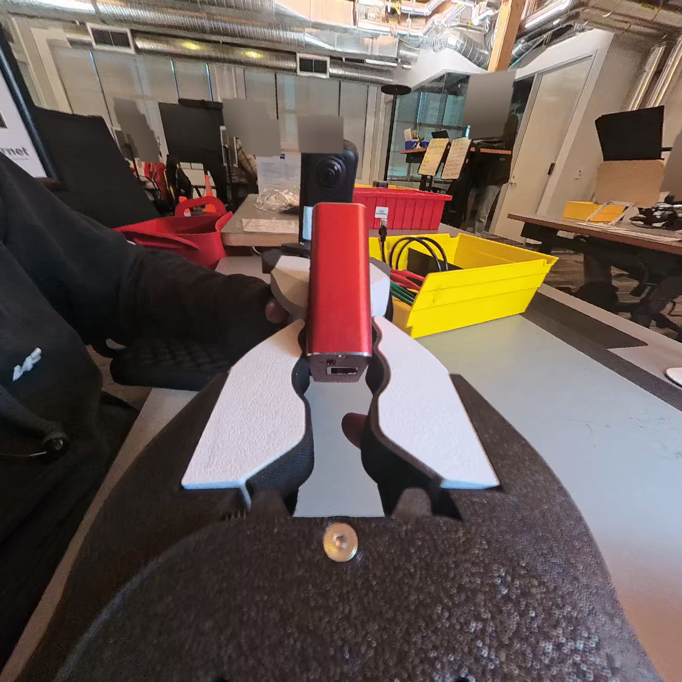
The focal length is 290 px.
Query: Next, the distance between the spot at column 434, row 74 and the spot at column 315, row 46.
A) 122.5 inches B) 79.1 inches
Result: B
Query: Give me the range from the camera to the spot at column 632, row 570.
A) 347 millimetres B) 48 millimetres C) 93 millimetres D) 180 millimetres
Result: D
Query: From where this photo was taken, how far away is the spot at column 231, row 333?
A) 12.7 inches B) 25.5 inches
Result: A
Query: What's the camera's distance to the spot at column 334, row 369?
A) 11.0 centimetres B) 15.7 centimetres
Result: A
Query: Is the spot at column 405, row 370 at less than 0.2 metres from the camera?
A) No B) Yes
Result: B
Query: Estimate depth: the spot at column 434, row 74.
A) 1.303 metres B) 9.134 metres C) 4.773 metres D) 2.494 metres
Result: C
